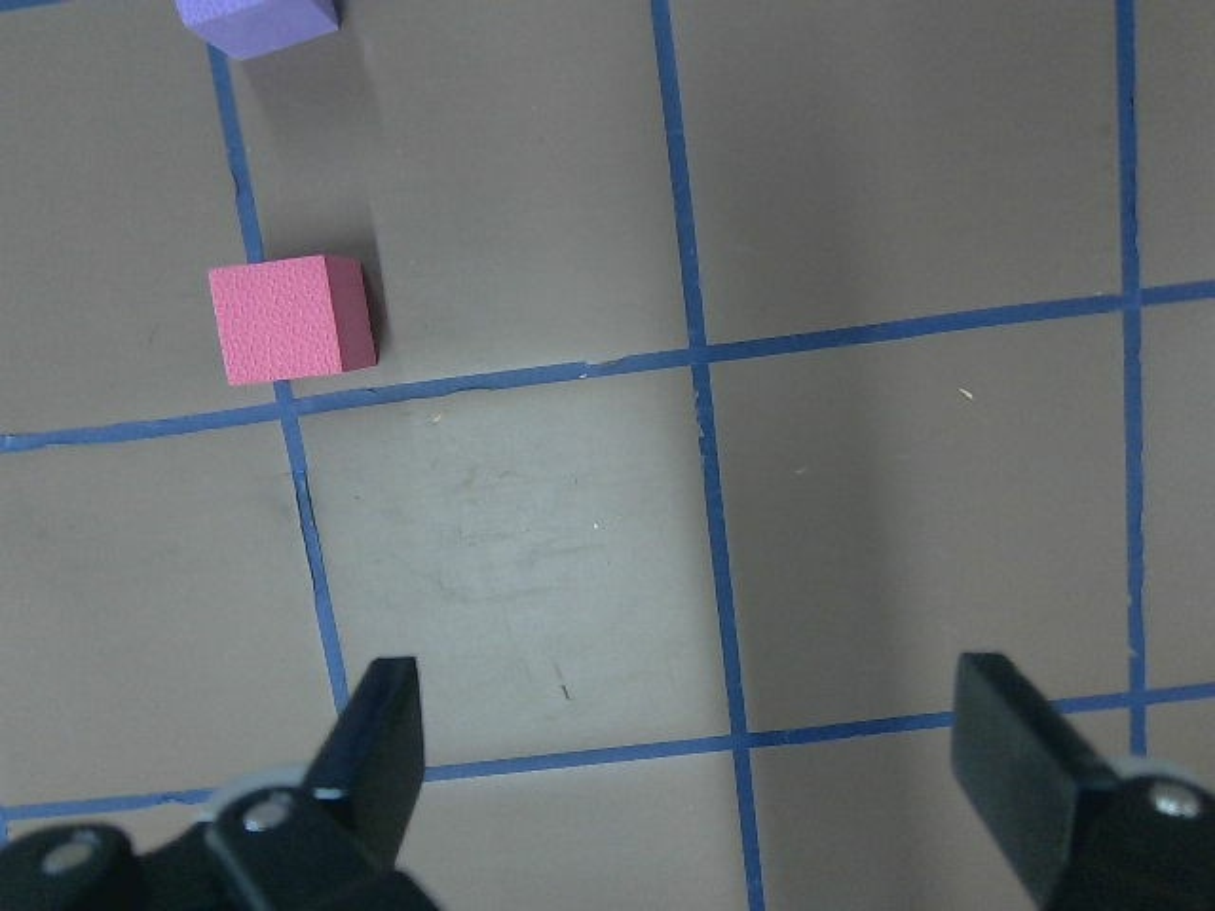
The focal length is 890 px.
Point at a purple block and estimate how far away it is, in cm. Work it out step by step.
Location: (247, 29)
Edge pixels: (190, 29), (336, 29)
Size in the image = 336 − 190 = 146 px
Physical size ≈ 7.6 cm
Distance from the camera = focal length × physical size / size in the image = 890 × 7.6 / 146 = 46.3 cm
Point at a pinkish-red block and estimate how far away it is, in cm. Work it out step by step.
Location: (293, 321)
Edge pixels: (219, 328), (368, 309)
Size in the image = √((368 − 219)² + (328 − 309)²) = 150 px
Physical size ≈ 7.7 cm
Distance from the camera = focal length × physical size / size in the image = 890 × 7.7 / 150 = 45.7 cm
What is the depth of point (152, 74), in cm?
48.1
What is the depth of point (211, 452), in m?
0.519
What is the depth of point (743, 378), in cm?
50.4
